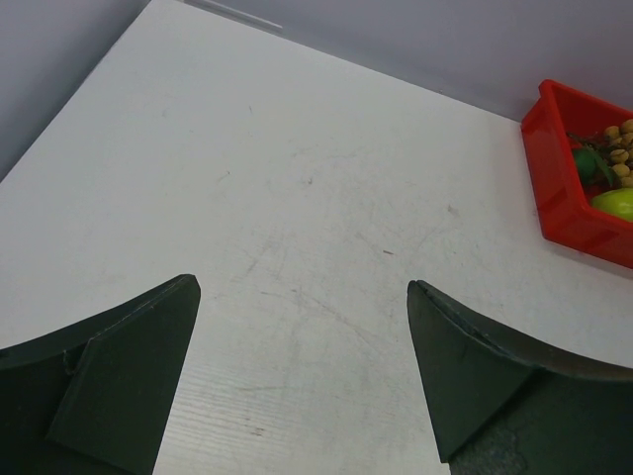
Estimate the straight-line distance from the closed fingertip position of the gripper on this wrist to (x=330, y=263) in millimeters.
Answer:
264

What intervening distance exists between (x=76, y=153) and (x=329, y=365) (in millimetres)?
332

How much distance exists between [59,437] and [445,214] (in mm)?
486

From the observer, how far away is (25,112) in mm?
406

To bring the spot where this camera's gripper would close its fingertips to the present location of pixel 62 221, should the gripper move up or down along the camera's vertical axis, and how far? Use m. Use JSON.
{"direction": "up", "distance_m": 0.036}

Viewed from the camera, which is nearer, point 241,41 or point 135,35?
point 135,35

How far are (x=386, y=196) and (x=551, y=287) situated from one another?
0.237 meters

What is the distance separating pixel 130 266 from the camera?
0.351 m

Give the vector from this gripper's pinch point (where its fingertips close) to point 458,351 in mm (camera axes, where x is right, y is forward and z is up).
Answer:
(41, -53, -10)

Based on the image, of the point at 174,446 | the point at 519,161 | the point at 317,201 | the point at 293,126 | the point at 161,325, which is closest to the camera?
the point at 161,325

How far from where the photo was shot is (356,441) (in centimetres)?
32.4

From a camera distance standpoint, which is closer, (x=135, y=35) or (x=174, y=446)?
(x=174, y=446)

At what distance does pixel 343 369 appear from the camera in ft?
1.164

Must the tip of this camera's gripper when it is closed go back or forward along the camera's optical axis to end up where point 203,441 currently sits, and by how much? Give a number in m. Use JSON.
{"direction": "forward", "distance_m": 0.145}

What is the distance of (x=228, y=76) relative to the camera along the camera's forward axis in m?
0.527

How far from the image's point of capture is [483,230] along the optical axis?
504mm

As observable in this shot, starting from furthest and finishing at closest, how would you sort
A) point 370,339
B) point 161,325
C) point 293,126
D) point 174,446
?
point 293,126 > point 370,339 > point 174,446 > point 161,325

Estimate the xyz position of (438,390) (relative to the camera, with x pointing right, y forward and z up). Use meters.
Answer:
(0.036, 0.112, -0.043)

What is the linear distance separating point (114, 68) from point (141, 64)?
0.112 feet

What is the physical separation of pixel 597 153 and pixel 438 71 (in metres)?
0.281

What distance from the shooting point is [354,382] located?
1.151ft

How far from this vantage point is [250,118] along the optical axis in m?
0.495

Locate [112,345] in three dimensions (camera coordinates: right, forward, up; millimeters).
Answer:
(-47, 89, -24)

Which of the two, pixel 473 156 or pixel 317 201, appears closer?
pixel 317 201

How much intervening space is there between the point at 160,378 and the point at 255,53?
55.7 cm

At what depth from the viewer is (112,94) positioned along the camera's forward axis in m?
0.452

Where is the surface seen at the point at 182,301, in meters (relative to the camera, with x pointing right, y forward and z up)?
(-0.046, 0.136, -0.021)
